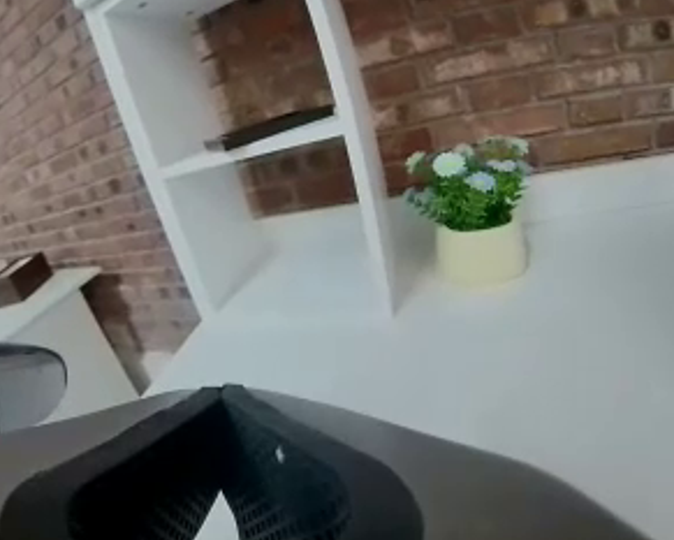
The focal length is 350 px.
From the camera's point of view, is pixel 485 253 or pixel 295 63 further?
pixel 295 63

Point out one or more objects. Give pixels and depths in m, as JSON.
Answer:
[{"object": "potted plant", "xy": [471, 209], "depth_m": 0.454}]

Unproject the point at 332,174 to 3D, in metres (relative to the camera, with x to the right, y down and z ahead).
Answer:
(-0.004, -0.188, 0.693)

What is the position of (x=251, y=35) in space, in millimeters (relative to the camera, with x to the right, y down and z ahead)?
(-139, -444, 562)

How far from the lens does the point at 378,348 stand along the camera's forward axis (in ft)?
1.39

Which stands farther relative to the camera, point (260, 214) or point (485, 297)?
point (260, 214)

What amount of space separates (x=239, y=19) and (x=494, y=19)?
45.7cm

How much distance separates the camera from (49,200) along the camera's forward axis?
2.821ft

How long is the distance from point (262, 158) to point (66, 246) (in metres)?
0.83

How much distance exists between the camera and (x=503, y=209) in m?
0.48

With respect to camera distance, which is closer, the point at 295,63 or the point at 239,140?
the point at 239,140

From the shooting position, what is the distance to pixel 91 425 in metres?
0.07

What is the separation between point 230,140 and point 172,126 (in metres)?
0.15

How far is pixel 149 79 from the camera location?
0.39 meters

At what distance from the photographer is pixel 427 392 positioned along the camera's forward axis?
14.03 inches

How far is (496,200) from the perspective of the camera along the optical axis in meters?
0.47

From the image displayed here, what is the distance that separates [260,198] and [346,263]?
0.27 meters

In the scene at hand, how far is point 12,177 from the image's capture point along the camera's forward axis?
0.84m
